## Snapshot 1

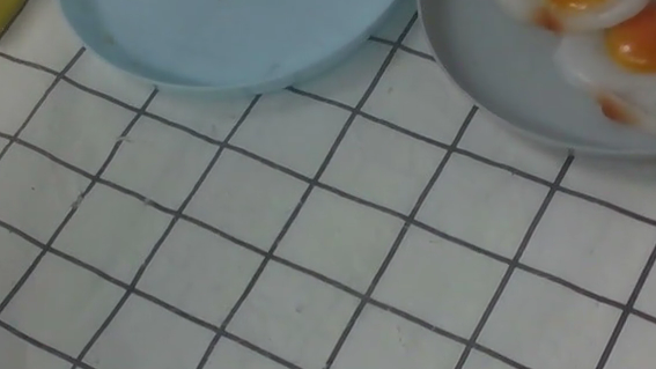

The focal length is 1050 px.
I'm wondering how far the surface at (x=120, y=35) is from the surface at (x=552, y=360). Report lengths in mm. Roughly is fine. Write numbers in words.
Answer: two hundred sixty-seven millimetres
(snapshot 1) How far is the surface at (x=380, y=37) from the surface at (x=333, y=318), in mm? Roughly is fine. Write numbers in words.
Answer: one hundred forty-four millimetres
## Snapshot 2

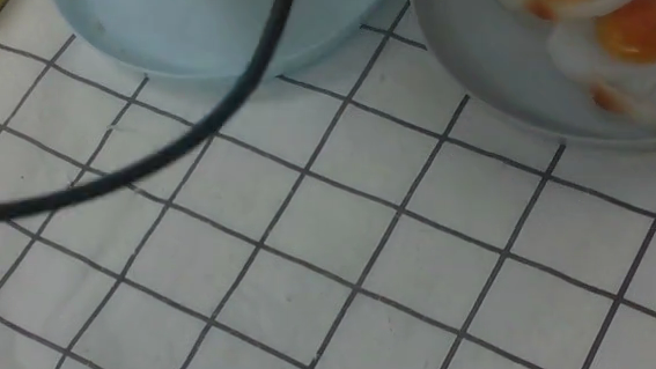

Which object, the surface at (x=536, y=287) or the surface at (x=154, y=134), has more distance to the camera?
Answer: the surface at (x=154, y=134)
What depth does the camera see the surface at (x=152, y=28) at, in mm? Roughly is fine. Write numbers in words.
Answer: five hundred nineteen millimetres
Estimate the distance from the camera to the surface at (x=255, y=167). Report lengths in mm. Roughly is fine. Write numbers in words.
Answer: four hundred seventy-one millimetres
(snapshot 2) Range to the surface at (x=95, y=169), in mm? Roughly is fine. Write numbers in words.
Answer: four hundred eighty-five millimetres
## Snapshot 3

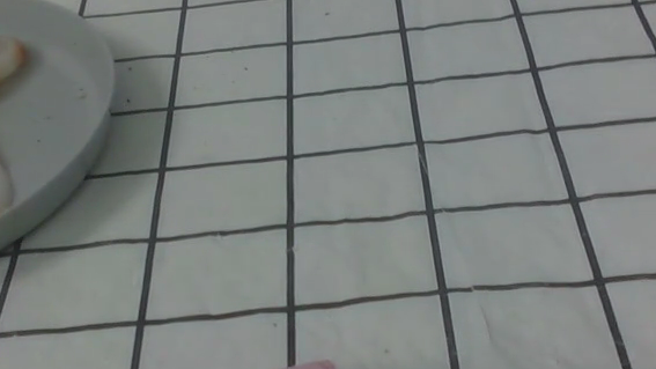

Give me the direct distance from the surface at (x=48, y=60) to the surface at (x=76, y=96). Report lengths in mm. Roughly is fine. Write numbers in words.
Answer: thirty-one millimetres
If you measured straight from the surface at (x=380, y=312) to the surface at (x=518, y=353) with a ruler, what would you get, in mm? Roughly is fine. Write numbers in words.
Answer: forty-five millimetres
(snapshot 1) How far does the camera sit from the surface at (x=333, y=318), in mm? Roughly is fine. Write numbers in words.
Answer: four hundred thirty-one millimetres
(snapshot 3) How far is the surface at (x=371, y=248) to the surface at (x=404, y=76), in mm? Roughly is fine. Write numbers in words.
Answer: one hundred millimetres
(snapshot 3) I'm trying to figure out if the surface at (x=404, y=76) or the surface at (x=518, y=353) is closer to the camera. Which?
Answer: the surface at (x=518, y=353)
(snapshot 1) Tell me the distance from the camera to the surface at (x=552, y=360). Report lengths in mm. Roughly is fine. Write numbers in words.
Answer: four hundred six millimetres
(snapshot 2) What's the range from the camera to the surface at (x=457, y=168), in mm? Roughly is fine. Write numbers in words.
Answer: four hundred fifty-three millimetres
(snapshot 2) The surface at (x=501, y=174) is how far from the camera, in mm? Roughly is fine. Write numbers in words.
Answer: four hundred forty-nine millimetres
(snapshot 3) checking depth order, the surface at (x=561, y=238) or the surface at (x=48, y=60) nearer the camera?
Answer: the surface at (x=561, y=238)
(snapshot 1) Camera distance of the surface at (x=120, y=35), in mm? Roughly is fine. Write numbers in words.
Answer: five hundred twenty-eight millimetres
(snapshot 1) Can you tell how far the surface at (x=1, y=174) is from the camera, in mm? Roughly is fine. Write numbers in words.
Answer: four hundred ninety-nine millimetres
